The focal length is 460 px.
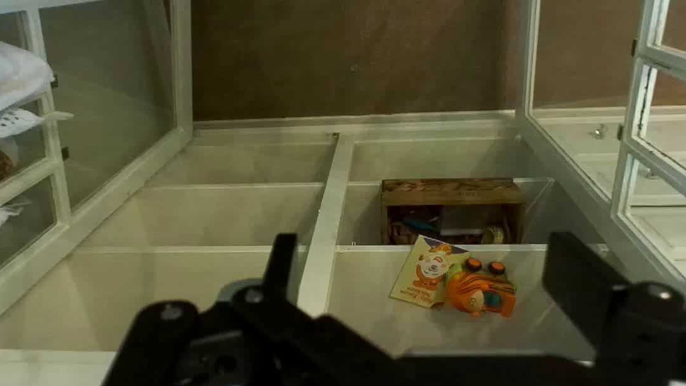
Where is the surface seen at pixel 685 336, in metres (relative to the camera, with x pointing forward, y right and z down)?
(0.109, 0.080, 0.034)

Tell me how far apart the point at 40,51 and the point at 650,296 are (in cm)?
81.6

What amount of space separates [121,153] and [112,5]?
12.18 inches

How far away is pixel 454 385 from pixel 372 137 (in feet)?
3.854

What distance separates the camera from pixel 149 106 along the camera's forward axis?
3.742 feet

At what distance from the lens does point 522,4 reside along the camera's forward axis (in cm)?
117.7

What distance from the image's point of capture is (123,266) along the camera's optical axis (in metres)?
0.872

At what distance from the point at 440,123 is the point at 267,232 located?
0.566 metres

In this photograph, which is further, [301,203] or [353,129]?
[353,129]

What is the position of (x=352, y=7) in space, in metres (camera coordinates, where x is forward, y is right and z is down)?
(1.220, 0.024, -0.491)

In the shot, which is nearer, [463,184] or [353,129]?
[463,184]

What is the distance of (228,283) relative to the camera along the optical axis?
2.863ft

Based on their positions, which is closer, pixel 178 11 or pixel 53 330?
pixel 53 330

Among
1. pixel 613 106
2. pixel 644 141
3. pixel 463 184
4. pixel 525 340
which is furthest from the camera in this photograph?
pixel 613 106

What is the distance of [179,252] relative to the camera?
2.791 ft

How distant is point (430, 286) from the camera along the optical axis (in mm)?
831

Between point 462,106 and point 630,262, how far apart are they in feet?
2.262

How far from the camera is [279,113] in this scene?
1.369 m

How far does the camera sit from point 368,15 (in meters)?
1.224

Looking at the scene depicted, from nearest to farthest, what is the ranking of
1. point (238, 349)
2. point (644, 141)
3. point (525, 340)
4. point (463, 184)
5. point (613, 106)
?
point (238, 349), point (644, 141), point (525, 340), point (463, 184), point (613, 106)

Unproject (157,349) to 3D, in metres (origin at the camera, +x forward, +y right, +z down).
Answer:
(0.095, -0.038, 0.032)

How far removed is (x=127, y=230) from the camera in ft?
3.475

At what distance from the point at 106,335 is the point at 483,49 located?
1.131 meters
